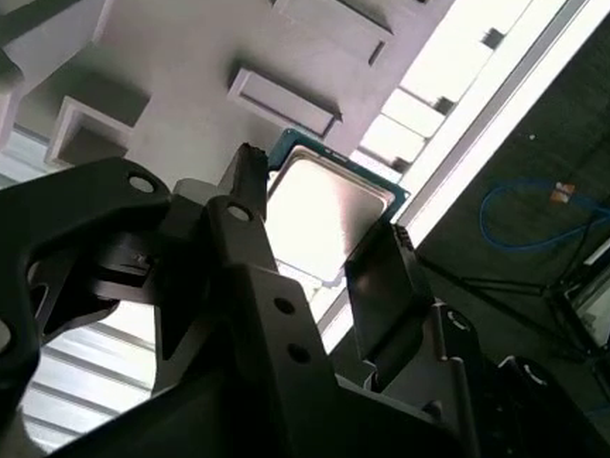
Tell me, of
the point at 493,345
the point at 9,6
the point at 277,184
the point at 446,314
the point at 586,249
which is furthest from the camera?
the point at 493,345

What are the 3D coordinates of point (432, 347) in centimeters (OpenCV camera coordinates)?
(2.5, 2.4, 11.2)

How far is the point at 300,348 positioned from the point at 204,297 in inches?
1.03

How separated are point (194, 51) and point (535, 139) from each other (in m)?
1.113

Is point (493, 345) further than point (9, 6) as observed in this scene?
Yes

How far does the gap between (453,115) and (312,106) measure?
80mm

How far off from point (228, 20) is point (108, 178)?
0.189m

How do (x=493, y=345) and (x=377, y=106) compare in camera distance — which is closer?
(x=377, y=106)

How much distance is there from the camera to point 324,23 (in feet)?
0.870

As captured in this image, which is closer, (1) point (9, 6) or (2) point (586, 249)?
(1) point (9, 6)

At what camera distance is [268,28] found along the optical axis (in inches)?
10.71

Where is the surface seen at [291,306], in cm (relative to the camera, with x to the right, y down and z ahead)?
(-0.2, 1.2, 9.0)

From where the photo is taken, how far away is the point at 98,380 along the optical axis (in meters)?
0.404

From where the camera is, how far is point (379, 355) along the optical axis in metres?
0.132

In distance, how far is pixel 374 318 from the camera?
0.139m

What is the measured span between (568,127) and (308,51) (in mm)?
1106

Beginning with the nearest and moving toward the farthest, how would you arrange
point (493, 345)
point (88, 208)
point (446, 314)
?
point (88, 208) < point (446, 314) < point (493, 345)

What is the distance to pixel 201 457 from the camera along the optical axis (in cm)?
6.7

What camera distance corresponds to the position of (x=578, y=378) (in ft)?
5.357

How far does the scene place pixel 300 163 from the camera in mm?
140

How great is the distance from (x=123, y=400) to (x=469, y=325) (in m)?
0.360

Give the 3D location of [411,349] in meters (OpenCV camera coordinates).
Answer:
(0.023, 0.026, 0.123)

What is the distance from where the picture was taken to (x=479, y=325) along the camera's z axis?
1507 mm
